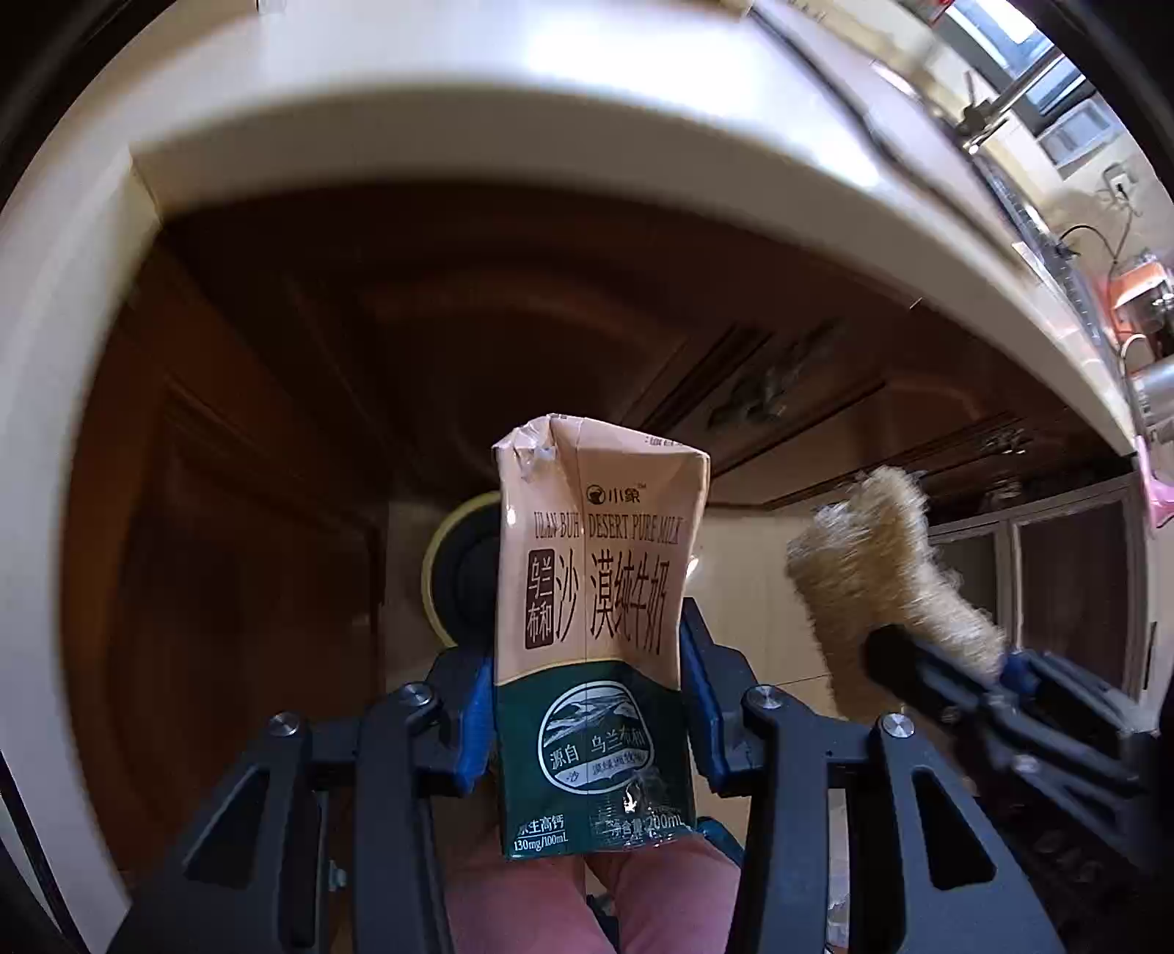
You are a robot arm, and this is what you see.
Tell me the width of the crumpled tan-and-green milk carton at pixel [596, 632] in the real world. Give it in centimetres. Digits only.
4.1
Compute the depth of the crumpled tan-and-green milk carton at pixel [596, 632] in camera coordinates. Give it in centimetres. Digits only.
10.0
